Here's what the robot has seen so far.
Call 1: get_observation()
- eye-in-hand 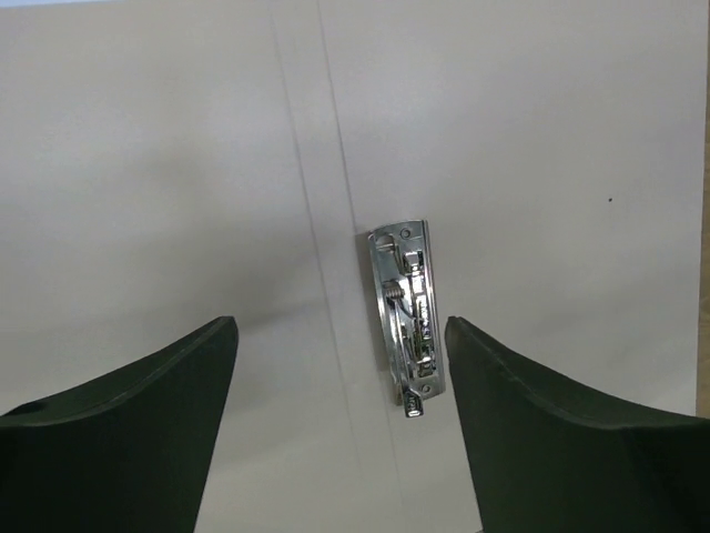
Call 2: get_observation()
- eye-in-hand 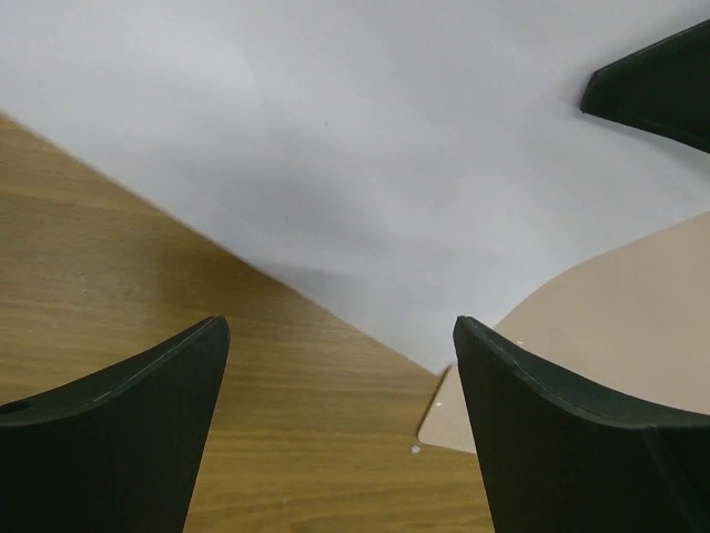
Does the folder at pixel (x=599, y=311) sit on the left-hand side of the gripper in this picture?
no
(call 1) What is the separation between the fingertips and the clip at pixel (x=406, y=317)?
8.0 cm
